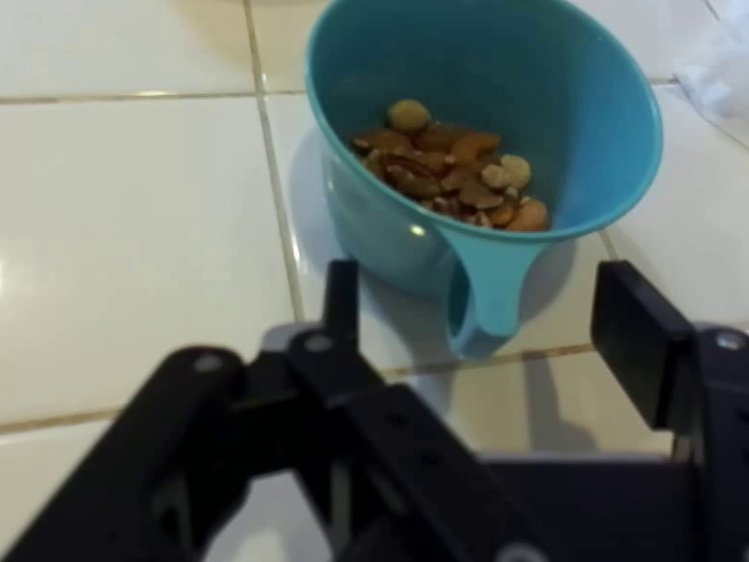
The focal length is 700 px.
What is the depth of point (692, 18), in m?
0.327
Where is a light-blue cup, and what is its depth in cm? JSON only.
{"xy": [448, 35], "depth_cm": 22.1}
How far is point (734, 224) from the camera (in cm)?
25.7
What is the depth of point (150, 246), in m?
0.210
